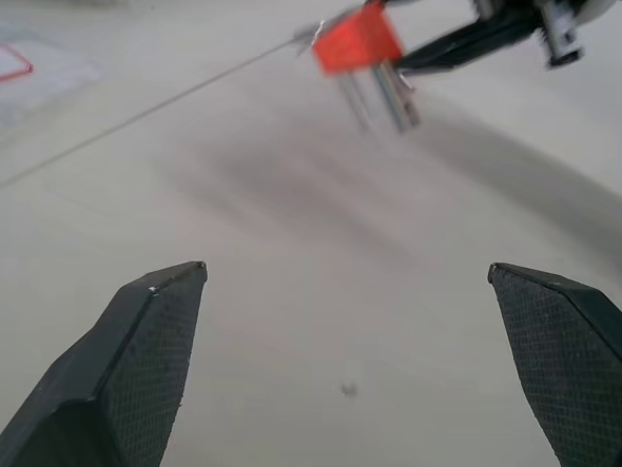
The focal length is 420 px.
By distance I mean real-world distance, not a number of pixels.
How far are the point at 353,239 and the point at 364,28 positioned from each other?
11.0 centimetres

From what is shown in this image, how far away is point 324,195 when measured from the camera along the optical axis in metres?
0.259

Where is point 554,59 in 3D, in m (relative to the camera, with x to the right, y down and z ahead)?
(0.120, -0.086, 0.205)

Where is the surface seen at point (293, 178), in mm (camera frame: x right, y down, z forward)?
(-11, -34, 264)

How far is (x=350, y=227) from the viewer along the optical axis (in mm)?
247

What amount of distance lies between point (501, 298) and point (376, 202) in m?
0.168

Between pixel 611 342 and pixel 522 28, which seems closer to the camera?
pixel 611 342

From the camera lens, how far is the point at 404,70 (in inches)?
8.19

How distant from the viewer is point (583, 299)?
0.236 feet

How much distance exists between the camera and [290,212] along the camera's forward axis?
24.7 centimetres

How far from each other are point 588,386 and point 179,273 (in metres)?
0.077

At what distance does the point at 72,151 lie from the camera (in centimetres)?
25.1

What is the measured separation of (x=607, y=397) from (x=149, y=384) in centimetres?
7.3

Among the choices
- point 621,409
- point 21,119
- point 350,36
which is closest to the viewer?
point 621,409

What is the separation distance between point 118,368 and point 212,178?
8.00 inches

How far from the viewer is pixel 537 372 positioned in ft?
0.268

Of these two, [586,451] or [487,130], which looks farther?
[487,130]

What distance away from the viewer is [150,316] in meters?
0.069

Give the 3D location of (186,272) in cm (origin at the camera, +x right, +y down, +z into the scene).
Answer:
(-2.6, 0.8, 8.8)

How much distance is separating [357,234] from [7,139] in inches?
8.58

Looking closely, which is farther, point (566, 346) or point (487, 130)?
point (487, 130)

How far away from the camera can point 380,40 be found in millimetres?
201

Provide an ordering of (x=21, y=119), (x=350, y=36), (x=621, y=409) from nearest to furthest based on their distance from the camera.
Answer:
(x=621, y=409)
(x=350, y=36)
(x=21, y=119)
